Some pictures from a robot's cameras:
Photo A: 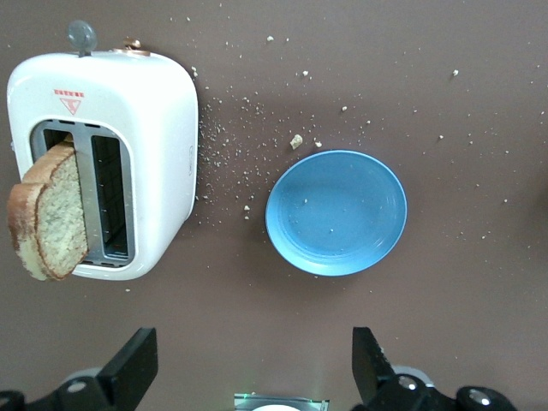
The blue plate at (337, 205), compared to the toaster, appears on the right side in the image.
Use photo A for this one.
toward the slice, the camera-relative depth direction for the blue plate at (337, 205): closer
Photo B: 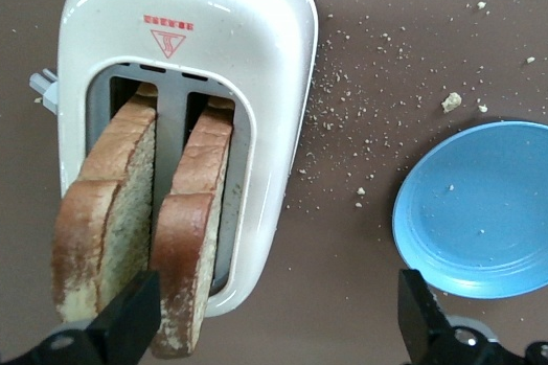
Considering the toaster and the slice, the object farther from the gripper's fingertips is the toaster.
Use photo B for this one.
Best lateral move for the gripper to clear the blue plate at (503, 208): left.
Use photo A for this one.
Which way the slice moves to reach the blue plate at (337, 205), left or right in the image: right.
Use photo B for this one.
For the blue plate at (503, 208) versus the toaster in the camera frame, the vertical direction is down.
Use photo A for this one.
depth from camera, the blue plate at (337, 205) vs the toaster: farther
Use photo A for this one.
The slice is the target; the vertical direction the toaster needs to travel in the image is down.
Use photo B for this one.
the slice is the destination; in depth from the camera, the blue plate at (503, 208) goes closer
